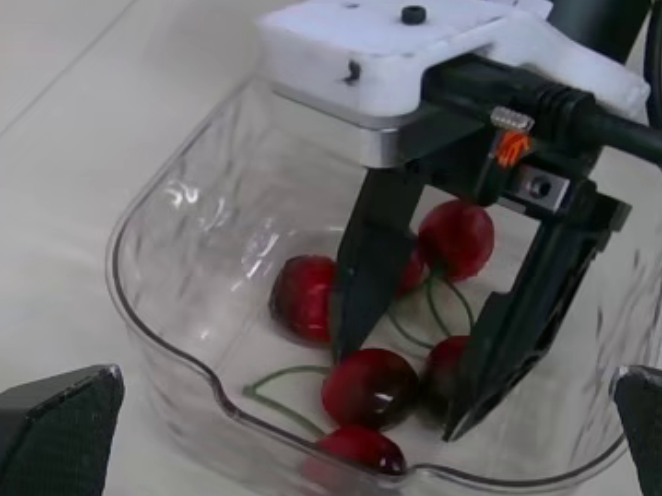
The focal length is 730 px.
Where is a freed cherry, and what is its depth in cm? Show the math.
Location: (297, 303)
Edge pixels: (299, 337), (304, 256)
Apparent size = √((304 - 299)² + (337 - 256)²) = 81 px
True size ≈ 2.9 cm
Depth = focal length · true size / apparent size = 730 · 2.9 / 81 = 26.1 cm
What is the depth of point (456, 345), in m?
0.247
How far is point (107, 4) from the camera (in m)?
0.398
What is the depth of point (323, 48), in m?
0.142
